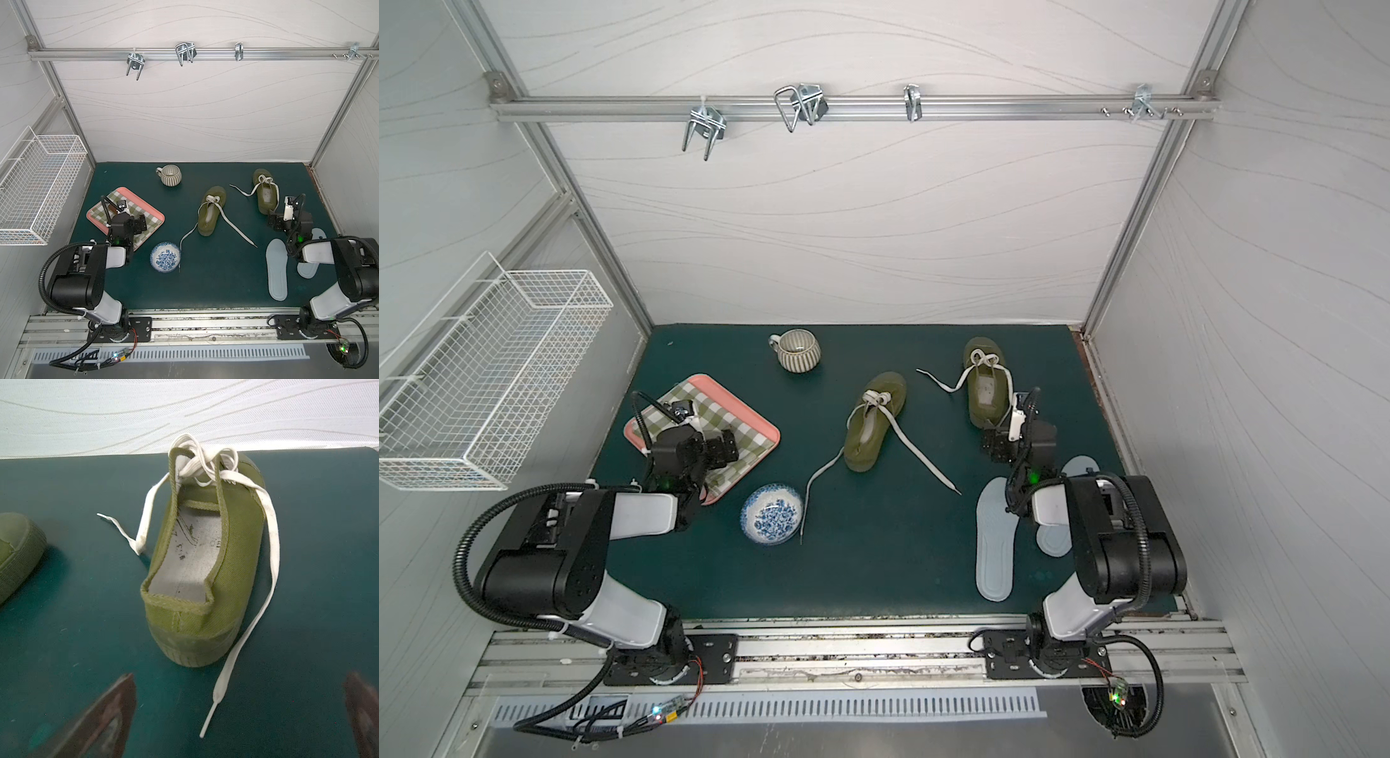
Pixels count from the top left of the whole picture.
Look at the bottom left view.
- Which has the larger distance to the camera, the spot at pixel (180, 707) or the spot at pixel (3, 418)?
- the spot at pixel (3, 418)
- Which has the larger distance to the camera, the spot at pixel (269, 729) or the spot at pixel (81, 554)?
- the spot at pixel (81, 554)
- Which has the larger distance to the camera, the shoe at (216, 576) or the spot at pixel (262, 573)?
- the spot at pixel (262, 573)
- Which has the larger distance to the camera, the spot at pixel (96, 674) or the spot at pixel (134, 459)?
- the spot at pixel (134, 459)
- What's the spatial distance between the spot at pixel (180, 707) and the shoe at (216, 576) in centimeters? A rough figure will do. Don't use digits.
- nine centimetres
